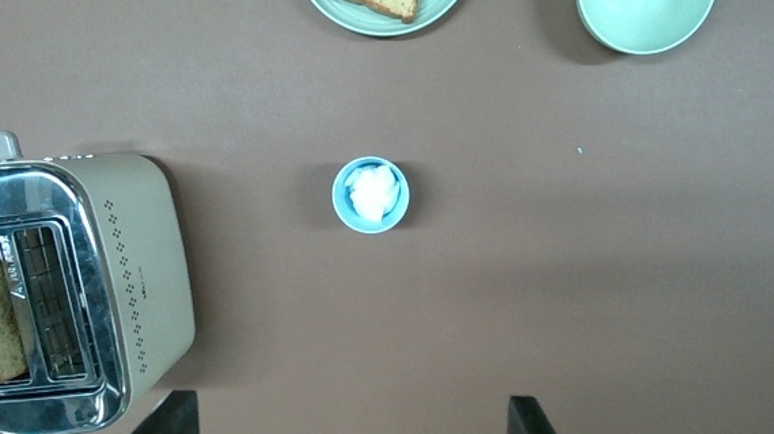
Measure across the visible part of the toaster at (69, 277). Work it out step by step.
Physical size ≈ 25.3 cm
Edges: (50, 157), (94, 429)
Size in the image = √((94 - 50)² + (429 - 157)²) = 276 px
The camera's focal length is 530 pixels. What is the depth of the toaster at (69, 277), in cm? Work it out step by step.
Depth = focal length · physical size / size in the image = 530 · 25.3 / 276 = 48.6 cm
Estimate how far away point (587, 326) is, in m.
0.627
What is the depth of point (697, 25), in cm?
52.2
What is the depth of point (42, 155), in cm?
61.7
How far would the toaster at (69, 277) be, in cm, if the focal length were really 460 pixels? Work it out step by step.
Depth = focal length · physical size / size in the image = 460 · 25.3 / 276 = 42.2 cm
